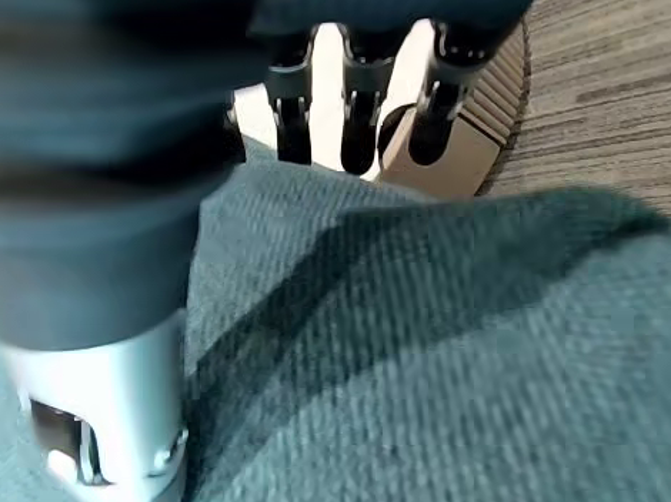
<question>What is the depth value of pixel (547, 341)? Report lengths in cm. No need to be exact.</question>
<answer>10 centimetres</answer>
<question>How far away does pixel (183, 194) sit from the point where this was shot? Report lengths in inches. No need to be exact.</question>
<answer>2 inches</answer>
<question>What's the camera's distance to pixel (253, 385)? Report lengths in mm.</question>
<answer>102 millimetres</answer>
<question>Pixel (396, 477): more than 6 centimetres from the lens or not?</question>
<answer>Yes</answer>
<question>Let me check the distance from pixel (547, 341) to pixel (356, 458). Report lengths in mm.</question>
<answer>47 millimetres</answer>
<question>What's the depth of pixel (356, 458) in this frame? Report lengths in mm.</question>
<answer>90 millimetres</answer>
